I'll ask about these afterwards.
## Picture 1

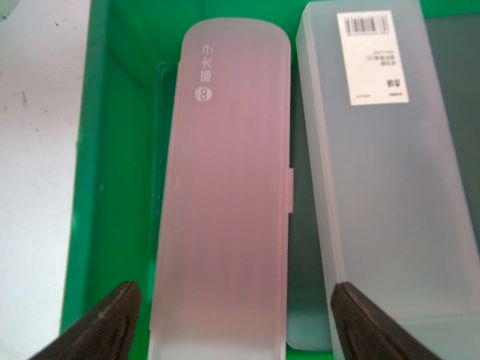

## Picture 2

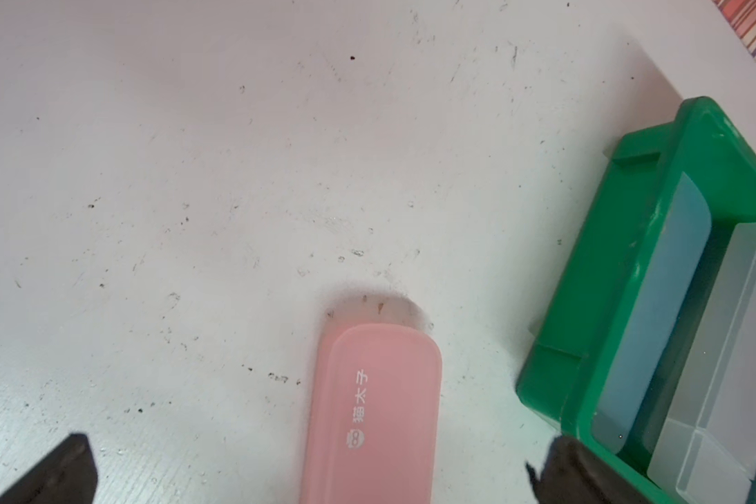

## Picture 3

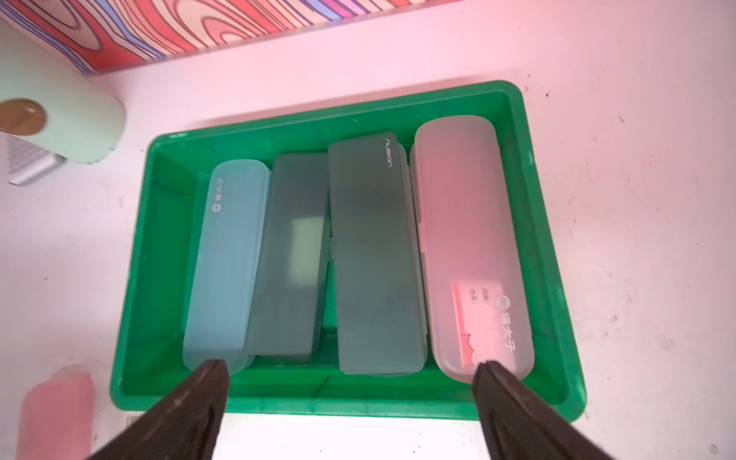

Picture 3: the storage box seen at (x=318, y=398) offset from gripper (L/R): 3.3 cm to the left
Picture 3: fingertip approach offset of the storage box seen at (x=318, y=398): 6.1 cm
